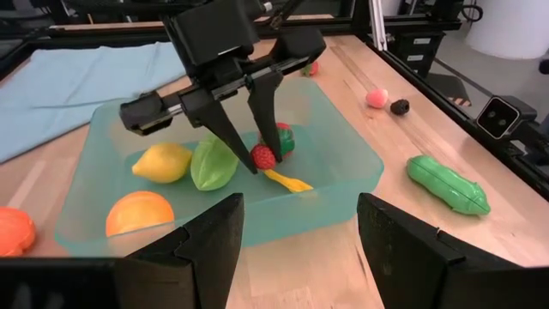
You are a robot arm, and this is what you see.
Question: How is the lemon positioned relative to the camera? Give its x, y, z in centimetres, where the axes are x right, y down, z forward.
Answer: -11.6, 0.4, 28.3

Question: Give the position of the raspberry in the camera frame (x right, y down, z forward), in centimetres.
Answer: -1.3, 0.1, 25.0

